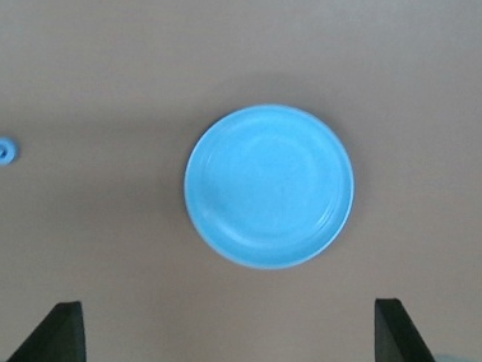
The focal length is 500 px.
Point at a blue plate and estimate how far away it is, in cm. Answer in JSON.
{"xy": [268, 172], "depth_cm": 59.6}
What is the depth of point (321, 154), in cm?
58.7
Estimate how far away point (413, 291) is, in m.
0.618
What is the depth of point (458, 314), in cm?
62.0
